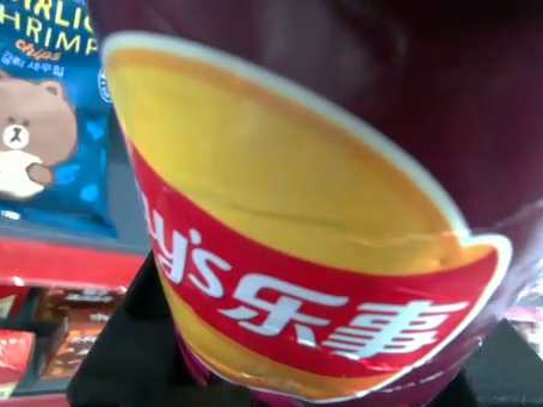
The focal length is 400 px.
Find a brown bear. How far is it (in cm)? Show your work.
Location: (12, 121)
Edges: (5, 197), (18, 78)
Size in the image = √((18 - 5)² + (197 - 78)²) = 120 px
Real size ≈ 8.9 cm
Distance = focal length · real size / size in the image = 400 · 8.9 / 120 = 29.7 cm
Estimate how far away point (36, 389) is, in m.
0.588
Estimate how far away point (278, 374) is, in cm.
6.4
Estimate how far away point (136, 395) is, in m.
0.068
